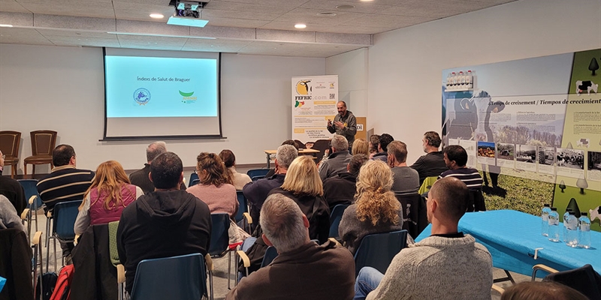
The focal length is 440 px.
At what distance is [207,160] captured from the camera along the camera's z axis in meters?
3.63

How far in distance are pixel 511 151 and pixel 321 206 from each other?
4071 millimetres

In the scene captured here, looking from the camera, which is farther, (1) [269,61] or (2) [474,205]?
(1) [269,61]

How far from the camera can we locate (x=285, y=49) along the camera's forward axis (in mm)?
9688

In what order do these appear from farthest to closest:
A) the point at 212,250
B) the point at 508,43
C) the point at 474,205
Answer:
the point at 508,43 > the point at 474,205 > the point at 212,250

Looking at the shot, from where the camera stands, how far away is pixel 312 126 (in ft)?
33.2

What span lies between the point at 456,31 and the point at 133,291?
20.8ft

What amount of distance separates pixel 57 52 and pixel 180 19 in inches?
175

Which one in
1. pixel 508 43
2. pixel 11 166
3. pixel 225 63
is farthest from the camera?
pixel 225 63

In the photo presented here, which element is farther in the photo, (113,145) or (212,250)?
(113,145)

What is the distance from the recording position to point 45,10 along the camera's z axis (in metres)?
6.58

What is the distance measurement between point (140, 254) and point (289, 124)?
29.6 ft

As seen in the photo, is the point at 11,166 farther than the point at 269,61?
No

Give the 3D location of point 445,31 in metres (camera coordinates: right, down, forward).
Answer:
(2.38, -1.96, 7.22)

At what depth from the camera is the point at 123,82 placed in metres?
9.67

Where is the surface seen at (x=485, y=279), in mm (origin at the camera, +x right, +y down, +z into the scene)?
(720, 504, 1703)

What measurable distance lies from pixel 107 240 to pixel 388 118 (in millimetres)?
6901

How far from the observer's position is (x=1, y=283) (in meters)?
1.84

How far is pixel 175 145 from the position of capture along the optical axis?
10.3 meters

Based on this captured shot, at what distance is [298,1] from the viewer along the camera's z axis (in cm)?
596

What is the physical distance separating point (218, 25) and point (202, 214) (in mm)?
6114

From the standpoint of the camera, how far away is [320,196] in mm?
3141

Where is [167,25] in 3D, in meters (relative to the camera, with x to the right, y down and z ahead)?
(-2.34, -2.21, 7.72)
